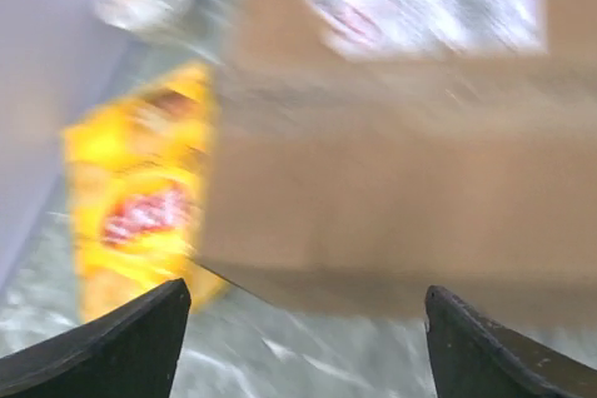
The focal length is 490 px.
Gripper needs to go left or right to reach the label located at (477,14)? Right.
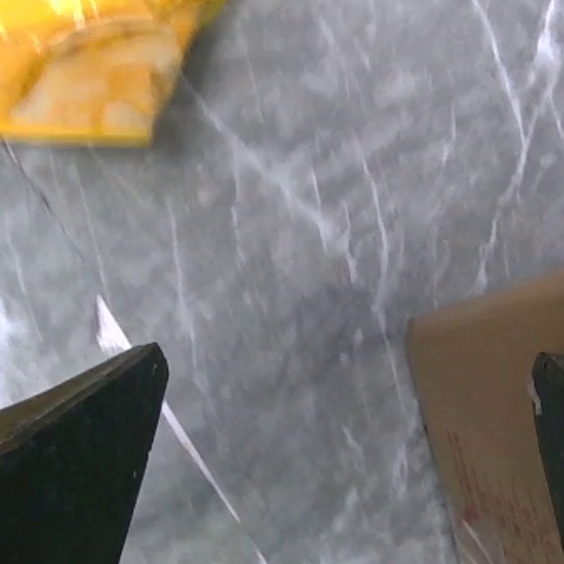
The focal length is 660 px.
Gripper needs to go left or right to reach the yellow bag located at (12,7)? Left.
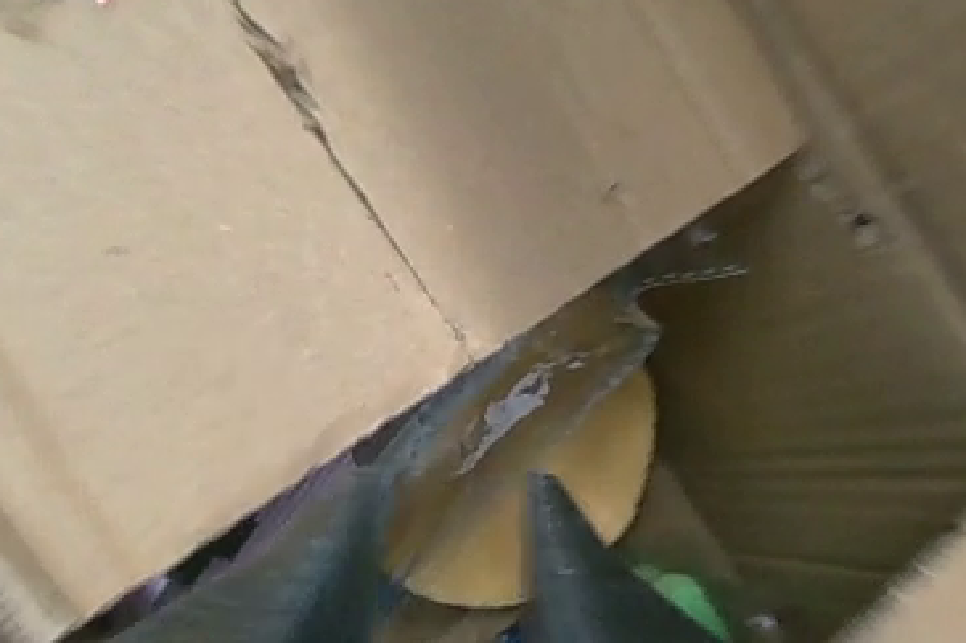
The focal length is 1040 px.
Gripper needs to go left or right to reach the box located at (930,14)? Right.
